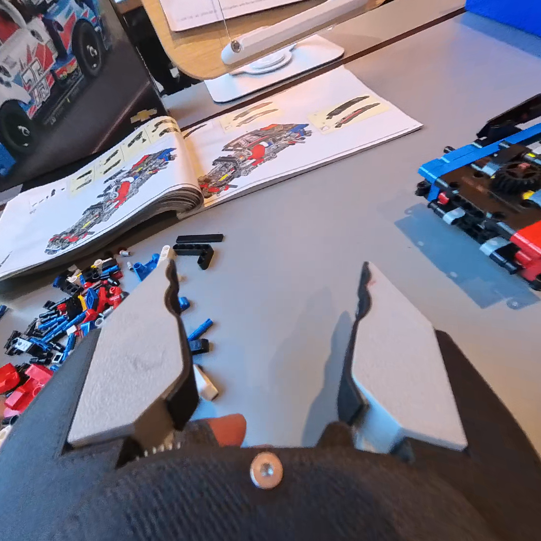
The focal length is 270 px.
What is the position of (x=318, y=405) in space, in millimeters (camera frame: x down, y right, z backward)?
(80, 28, -152)

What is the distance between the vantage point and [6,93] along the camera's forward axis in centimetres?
35.9

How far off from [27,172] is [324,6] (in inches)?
18.93

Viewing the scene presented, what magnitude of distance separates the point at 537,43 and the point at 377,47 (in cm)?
19.7

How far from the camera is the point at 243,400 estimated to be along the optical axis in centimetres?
16.3

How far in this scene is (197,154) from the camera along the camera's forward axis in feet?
1.153

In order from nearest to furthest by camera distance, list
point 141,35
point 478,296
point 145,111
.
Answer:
point 478,296 → point 145,111 → point 141,35

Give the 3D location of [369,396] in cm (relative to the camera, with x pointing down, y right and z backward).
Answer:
(3.2, 2.5, -6.5)

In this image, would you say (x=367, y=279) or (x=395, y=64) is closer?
(x=367, y=279)

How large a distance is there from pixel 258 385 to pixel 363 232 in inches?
5.68

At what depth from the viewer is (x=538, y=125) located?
7.12 inches

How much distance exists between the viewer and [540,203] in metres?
0.146

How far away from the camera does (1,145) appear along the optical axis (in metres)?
0.391

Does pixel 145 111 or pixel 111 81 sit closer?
pixel 111 81

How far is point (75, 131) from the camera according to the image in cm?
40.9

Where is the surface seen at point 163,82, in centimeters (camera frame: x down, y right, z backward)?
(-128.2, -72.9, -191.2)

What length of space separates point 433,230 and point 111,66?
448 millimetres

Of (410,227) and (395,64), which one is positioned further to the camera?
(395,64)

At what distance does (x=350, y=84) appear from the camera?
1.227ft

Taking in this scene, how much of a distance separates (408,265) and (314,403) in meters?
0.117

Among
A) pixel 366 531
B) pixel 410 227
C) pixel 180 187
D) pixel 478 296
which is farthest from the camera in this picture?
pixel 180 187

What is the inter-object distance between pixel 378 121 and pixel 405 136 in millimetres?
40

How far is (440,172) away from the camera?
17.7 cm
